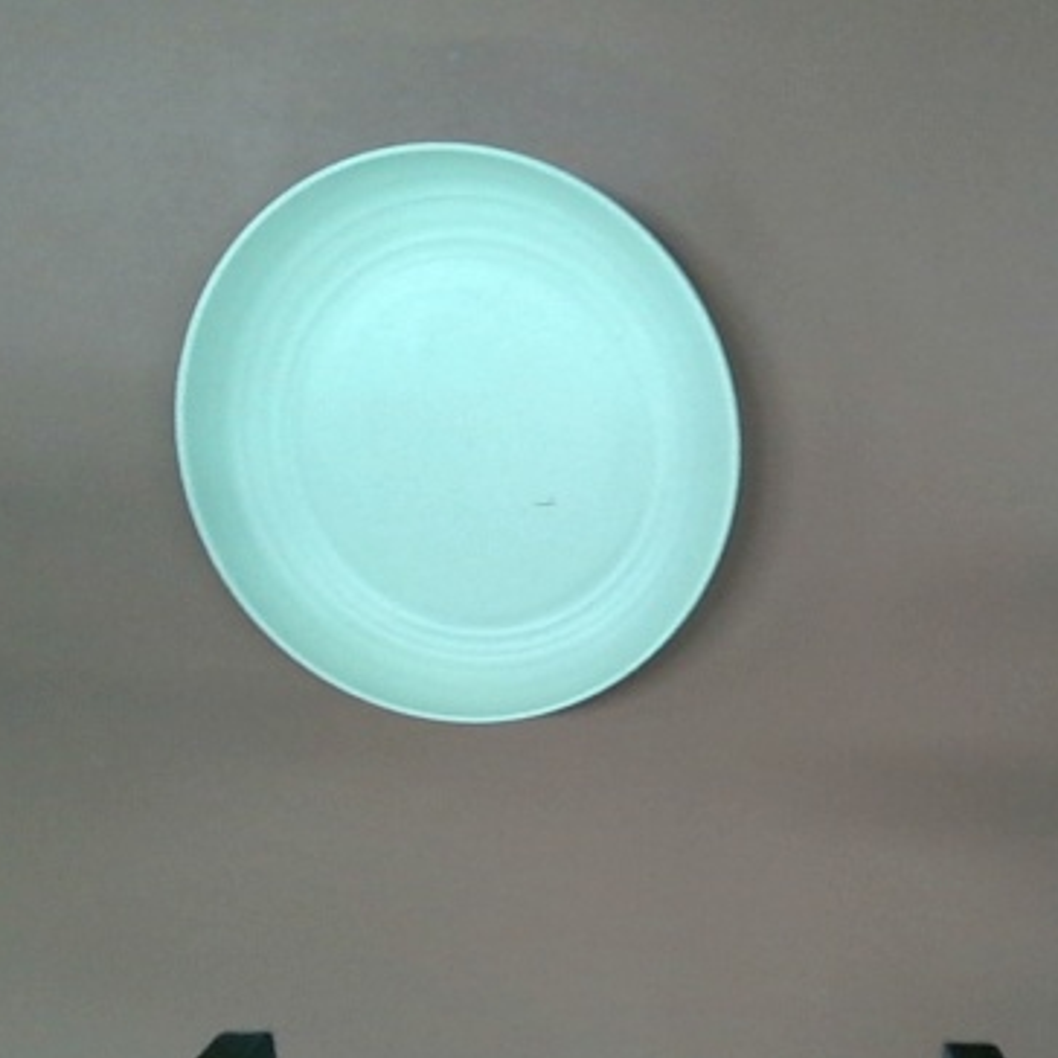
| estimated width of the mint green plate at pixel (x=457, y=408) (centimetres) | 22.6 |
